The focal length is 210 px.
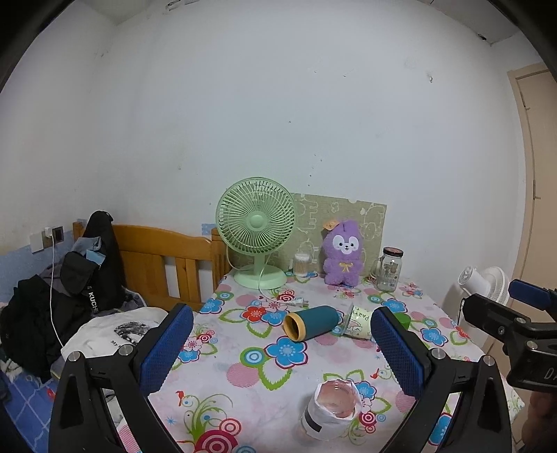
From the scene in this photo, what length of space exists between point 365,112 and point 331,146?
20.4cm

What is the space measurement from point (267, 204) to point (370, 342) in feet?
1.363

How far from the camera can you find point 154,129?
680mm

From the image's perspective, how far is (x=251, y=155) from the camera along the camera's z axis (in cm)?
70.2

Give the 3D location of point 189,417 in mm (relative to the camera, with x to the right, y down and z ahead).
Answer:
(-128, 243, 205)

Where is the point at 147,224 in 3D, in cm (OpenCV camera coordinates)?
(-56.0, -8.0, 77.4)

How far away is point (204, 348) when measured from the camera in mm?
360

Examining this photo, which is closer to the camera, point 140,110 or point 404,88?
point 404,88

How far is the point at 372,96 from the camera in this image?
61.6 cm

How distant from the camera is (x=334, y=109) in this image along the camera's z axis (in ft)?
2.113

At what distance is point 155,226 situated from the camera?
2.543ft

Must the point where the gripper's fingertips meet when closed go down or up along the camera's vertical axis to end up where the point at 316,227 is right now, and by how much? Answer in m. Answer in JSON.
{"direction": "up", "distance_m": 0.092}

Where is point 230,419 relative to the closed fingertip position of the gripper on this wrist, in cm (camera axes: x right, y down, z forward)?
(-7.0, 21.0, 8.8)

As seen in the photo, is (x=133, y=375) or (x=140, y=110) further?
(x=140, y=110)

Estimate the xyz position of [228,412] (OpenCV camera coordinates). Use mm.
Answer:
(-74, 241, 231)

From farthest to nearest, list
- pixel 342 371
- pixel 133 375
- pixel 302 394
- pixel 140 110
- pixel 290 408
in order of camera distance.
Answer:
pixel 140 110, pixel 342 371, pixel 302 394, pixel 290 408, pixel 133 375

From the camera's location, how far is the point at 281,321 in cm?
47.8

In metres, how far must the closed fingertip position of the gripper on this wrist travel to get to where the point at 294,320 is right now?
0.293

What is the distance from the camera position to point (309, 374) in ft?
1.051

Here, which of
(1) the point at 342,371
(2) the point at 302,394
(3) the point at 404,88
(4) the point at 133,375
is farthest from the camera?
(3) the point at 404,88

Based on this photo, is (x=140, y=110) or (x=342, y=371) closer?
(x=342, y=371)

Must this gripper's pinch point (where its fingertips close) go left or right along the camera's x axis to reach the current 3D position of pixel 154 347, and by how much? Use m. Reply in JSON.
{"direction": "left", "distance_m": 0.050}

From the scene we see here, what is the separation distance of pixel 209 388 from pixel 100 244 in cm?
79.9

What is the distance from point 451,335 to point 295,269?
55.9 centimetres

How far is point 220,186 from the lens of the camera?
0.732 meters

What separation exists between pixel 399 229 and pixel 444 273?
0.345 m

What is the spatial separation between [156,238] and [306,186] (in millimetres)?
612
